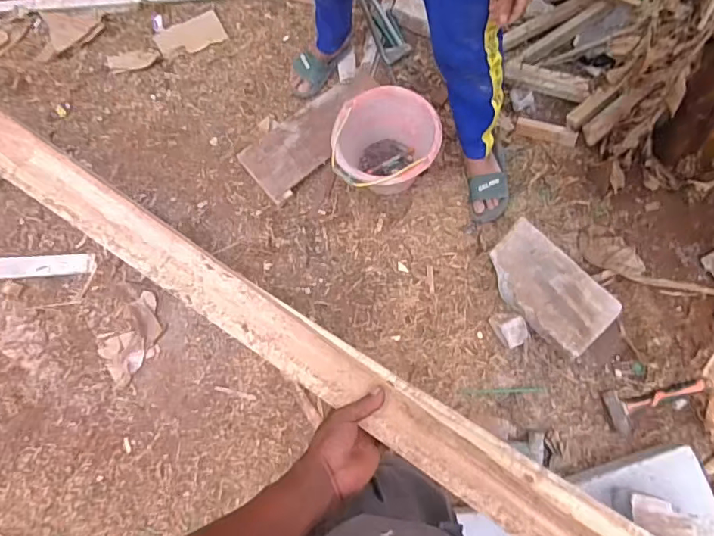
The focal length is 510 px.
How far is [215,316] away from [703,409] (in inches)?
53.53

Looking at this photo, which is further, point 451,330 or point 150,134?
point 150,134

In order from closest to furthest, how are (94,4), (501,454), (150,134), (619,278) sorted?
1. (501,454)
2. (619,278)
3. (150,134)
4. (94,4)

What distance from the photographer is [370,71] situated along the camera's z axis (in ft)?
5.725

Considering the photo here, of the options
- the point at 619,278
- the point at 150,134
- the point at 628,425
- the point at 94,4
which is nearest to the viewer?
the point at 628,425

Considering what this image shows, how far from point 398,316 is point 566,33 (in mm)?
1153

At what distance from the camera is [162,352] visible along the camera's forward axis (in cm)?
147.1

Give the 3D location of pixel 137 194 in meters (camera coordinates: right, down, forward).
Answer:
(-0.690, -0.233, 1.632)

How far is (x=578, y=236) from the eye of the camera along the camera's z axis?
1.492 metres

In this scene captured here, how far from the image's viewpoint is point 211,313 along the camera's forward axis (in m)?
0.587

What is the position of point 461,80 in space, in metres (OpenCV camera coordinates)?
(0.261, -0.464, 1.246)

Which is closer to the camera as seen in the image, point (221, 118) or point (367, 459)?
point (367, 459)

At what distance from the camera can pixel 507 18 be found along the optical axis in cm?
99.2

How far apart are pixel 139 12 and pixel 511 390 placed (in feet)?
6.055

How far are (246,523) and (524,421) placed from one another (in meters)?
1.063

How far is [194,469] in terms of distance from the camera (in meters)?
1.390

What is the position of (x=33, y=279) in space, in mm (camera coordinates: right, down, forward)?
(-960, 34, 1557)

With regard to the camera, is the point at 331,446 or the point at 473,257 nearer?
the point at 331,446

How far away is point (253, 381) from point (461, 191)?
85.8 cm

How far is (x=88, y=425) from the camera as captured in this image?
1442 millimetres

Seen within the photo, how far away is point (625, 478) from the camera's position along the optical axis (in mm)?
1182

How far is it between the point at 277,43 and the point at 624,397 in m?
1.608

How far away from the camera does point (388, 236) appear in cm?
156.0
